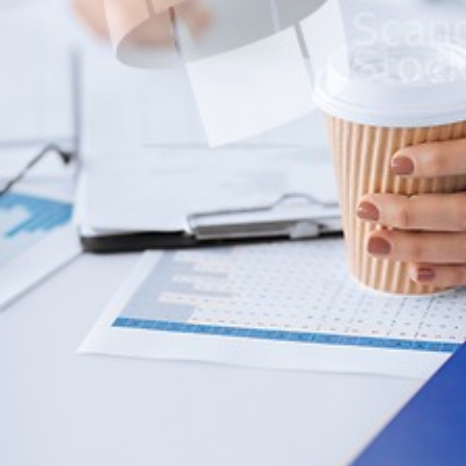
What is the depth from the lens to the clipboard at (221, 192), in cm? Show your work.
Edges: (76, 206), (335, 185)
True size across the line of sight ≈ 13.2 cm
Size in the image = sqrt((335 - 76)^2 + (206 - 185)^2) = 260 px
Focal length ≈ 3160 px
Depth = focal length * true size / size in the image = 3160 * 13.2 / 260 = 160.4 cm
